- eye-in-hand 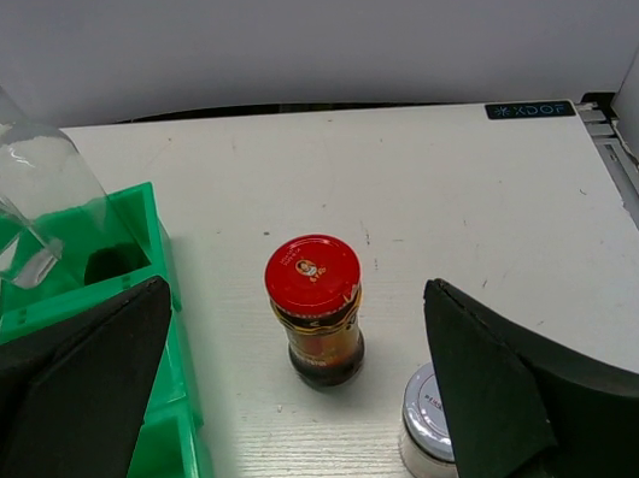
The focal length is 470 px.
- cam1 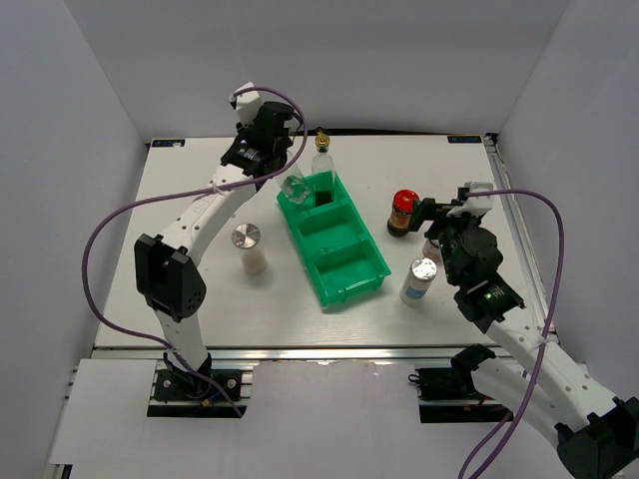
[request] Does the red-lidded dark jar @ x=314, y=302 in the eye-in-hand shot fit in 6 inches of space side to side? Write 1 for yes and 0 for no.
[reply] 1
